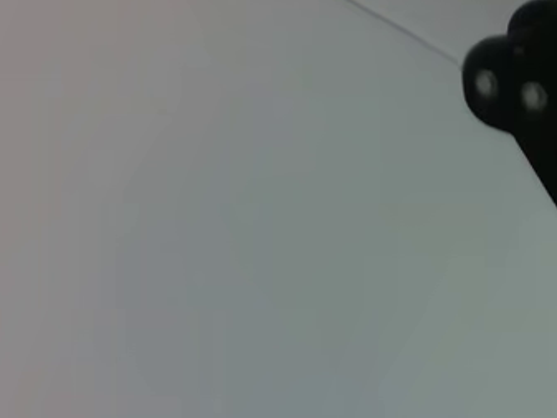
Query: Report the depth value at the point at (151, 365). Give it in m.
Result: 0.410 metres
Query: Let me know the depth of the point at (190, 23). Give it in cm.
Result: 49.8 centimetres
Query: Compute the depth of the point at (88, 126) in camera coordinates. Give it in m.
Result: 0.451 metres
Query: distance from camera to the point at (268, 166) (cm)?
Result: 47.7 centimetres
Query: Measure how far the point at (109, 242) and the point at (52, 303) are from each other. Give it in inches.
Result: 1.5 inches
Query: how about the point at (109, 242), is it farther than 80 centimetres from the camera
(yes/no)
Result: no
